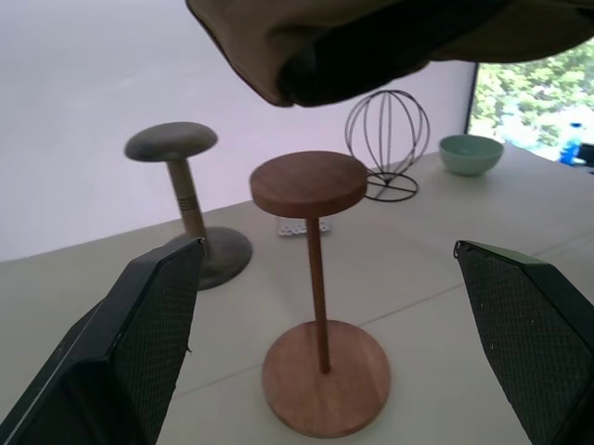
* **the hat stand located at (310, 184) depth value (meters):** 0.256
* **pixel (446, 41) depth value (meters):** 0.154
* **pixel (464, 254) depth value (meters):** 0.098
* **pixel (317, 189) depth value (meters):** 0.248
